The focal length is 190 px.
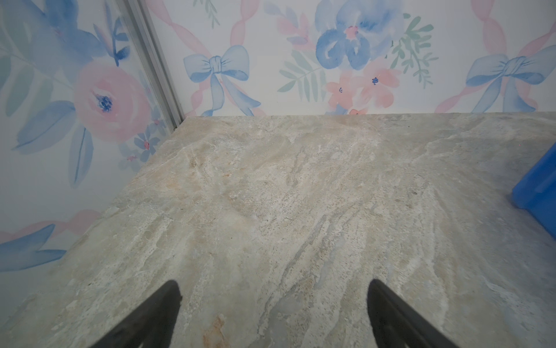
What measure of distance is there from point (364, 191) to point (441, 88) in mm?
319

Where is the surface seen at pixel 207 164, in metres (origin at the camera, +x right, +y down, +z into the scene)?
(-0.116, -0.019, 0.334)

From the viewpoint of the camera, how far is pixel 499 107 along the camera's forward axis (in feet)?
1.322

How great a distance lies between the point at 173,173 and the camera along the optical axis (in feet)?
1.061

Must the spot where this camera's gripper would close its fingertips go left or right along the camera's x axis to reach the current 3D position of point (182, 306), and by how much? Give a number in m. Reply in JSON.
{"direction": "left", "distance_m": 0.084}

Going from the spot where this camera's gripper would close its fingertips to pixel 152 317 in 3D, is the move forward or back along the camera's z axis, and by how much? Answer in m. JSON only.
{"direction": "back", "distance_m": 0.022}

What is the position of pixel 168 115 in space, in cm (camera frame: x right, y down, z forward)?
(-25.4, -13.7, 46.6)

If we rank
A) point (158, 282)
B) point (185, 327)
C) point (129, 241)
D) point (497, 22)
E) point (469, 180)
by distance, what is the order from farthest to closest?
point (497, 22)
point (469, 180)
point (129, 241)
point (158, 282)
point (185, 327)

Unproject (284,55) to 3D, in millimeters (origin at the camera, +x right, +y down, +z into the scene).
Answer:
(20, -229, 395)

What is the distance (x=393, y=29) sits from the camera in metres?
0.353

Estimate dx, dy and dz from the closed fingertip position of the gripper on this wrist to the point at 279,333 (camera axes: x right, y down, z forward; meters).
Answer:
(0.005, 0.068, 0.064)

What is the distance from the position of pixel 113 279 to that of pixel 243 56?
0.403m

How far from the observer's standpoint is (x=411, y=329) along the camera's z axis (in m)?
0.065

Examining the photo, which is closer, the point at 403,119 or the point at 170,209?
the point at 170,209

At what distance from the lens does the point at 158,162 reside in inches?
13.73

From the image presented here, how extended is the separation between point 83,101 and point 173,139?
0.464ft

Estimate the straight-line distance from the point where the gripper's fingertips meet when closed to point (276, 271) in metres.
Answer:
0.108

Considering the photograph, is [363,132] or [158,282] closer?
[158,282]

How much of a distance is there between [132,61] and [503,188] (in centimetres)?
62.3

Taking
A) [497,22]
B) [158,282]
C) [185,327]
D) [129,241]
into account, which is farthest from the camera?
[497,22]

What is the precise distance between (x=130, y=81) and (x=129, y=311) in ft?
1.224

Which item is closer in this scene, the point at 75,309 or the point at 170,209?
the point at 75,309

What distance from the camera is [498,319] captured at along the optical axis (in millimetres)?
155

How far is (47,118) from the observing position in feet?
0.823

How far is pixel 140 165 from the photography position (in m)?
0.399

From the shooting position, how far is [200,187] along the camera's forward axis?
0.962 feet

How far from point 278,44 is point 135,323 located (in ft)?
1.430
